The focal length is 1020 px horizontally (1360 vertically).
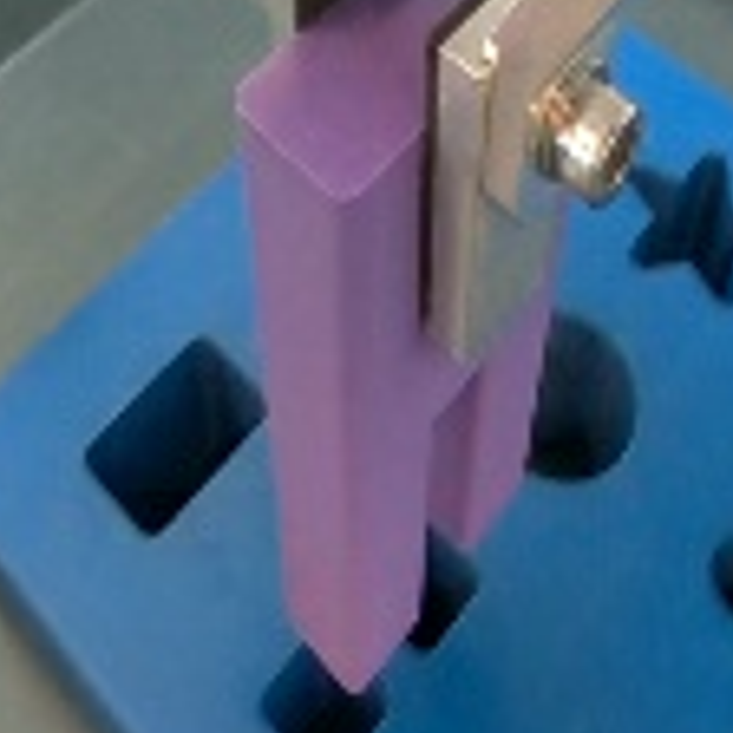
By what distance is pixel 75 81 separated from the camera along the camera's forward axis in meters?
0.396

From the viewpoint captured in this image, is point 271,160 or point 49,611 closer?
point 271,160

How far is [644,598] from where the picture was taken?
24.0 centimetres

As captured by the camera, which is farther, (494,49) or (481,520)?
(481,520)

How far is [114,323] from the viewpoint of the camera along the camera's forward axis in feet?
0.906

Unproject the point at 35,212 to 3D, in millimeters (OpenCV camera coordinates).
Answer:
(-118, -41, 364)

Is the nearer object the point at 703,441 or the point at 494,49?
the point at 494,49

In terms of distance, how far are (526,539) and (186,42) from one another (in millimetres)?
231

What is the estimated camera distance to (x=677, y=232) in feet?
1.036

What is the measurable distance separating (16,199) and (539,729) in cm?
24.1

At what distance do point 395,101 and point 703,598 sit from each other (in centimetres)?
15.2

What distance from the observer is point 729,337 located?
27.6 centimetres

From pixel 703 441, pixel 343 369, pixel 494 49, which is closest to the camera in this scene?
pixel 494 49

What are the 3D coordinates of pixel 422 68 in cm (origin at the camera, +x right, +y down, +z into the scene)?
(0.7, -2.7, 12.7)

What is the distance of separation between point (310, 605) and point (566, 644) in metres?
0.074

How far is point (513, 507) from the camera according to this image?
251 mm

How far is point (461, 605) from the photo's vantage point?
0.260m

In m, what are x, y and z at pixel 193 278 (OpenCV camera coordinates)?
(-0.048, -0.018, 0.284)

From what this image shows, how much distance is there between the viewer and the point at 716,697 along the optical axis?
229 millimetres

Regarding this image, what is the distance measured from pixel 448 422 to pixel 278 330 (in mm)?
54

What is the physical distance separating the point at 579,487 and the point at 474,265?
132mm

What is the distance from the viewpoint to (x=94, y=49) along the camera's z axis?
1.327 ft

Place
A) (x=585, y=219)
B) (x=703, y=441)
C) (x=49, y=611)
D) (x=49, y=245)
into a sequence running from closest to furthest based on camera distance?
1. (x=49, y=611)
2. (x=703, y=441)
3. (x=585, y=219)
4. (x=49, y=245)
